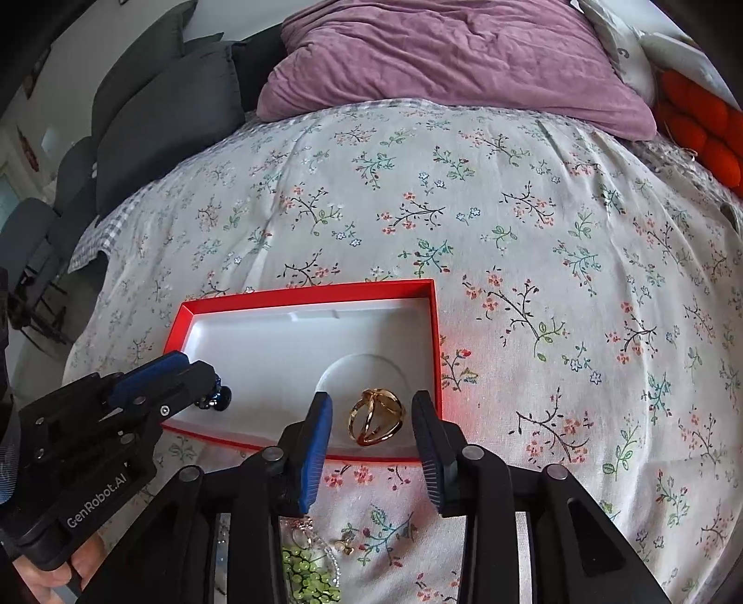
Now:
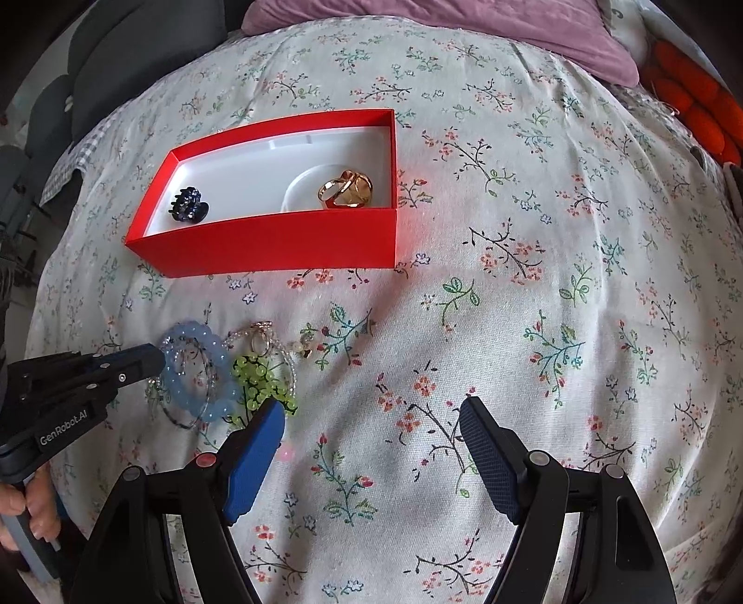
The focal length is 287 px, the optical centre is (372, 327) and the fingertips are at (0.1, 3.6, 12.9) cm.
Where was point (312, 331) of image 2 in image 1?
[353, 531]
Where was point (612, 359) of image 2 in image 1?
[646, 514]
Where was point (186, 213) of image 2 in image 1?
[208, 403]
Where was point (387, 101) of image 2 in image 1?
[419, 229]
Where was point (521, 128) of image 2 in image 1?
[567, 250]
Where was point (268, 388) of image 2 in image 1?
[312, 578]
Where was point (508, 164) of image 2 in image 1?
[557, 310]
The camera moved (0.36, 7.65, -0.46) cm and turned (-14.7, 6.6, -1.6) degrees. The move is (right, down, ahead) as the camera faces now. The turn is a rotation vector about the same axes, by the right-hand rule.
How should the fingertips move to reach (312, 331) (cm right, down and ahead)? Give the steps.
In image 1: (353, 531)
Lens distortion: too large to triangulate
Depth by eye ≈ 16.1 cm
Right of the camera = (x - centre x) × depth / focal length = (312 - 372) × 16.1 / 287 = -3.4 cm
Down from the camera = (y - centre y) × depth / focal length = (331 - 327) × 16.1 / 287 = 0.2 cm
Offset = (right, down, depth) - fingertips = (-3.4, 0.2, 16.1) - (0.1, 3.6, 12.9) = (-3.5, -3.4, 3.2) cm
Between the fingers? no
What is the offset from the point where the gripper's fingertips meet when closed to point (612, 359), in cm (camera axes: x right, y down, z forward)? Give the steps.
In image 1: (646, 514)
Lens distortion: too large to triangulate
Depth by eye ≈ 13.8 cm
Right of the camera ≈ 15.7 cm
Down from the camera ≈ 2.1 cm
Offset = (right, down, depth) - fingertips = (15.7, 2.1, 13.8) - (0.1, 3.6, 12.9) = (15.6, -1.5, 0.9) cm
Between the fingers? no
